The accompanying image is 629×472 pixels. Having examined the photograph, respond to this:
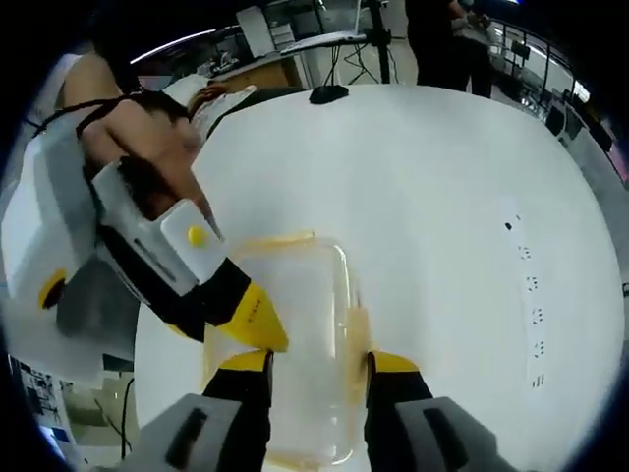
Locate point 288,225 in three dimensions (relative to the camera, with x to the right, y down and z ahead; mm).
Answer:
(-35, -31, 259)

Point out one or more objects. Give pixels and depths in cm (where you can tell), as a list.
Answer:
- container [305, 295]: 21.5 cm
- side latch [356, 329]

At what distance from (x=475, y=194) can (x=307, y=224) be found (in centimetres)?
24.2

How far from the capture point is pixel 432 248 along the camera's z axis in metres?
0.205

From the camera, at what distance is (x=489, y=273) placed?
6.85 inches

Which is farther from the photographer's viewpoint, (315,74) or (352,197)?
(315,74)

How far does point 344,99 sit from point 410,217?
36.7cm

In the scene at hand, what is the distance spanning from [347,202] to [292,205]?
0.074m

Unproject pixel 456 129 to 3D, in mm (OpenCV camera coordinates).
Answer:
(278, -241, 288)

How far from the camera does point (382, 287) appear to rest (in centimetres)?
20.1

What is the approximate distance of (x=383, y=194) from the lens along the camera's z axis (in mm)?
250

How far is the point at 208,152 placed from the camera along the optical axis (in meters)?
0.415

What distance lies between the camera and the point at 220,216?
0.977 ft

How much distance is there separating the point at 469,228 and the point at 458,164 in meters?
0.122

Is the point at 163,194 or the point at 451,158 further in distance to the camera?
the point at 451,158

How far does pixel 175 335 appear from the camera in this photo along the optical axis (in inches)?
8.83

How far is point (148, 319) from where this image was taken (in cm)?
24.7

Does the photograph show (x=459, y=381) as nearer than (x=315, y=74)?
Yes
